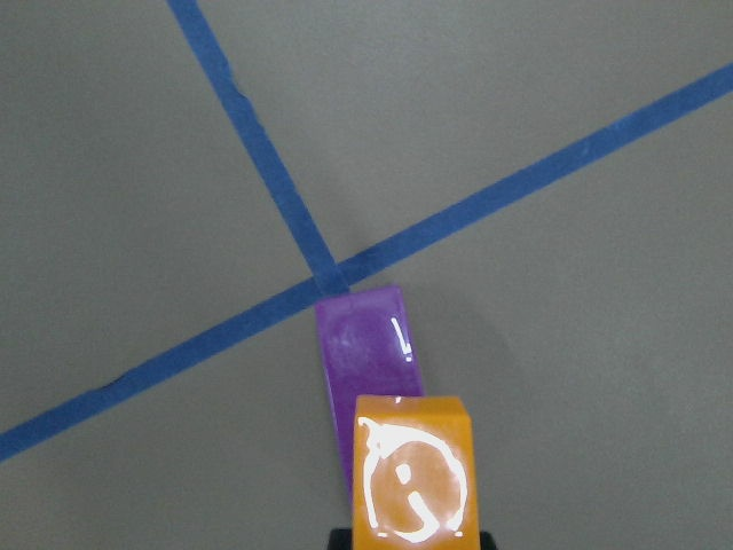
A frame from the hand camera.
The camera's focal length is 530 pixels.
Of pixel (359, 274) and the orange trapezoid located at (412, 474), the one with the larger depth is pixel (359, 274).
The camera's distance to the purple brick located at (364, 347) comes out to 17.7 cm.
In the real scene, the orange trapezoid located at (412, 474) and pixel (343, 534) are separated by 3.0 cm, point to point.
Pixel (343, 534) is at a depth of 14.5 cm.
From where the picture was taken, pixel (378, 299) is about 17.9 cm away.
